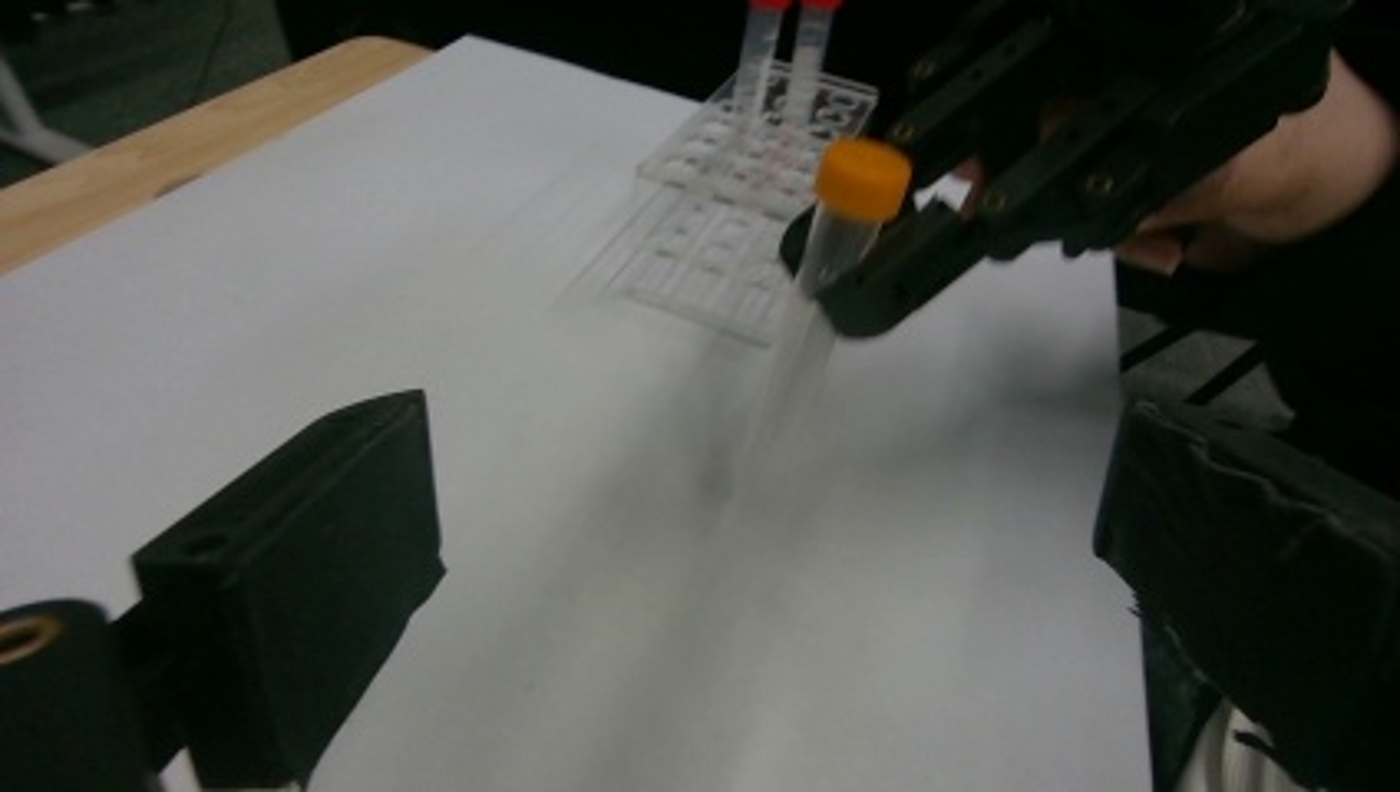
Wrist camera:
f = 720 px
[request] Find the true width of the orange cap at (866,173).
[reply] Close to 21mm.
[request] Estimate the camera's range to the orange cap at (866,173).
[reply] Roughly 161mm from the viewpoint.
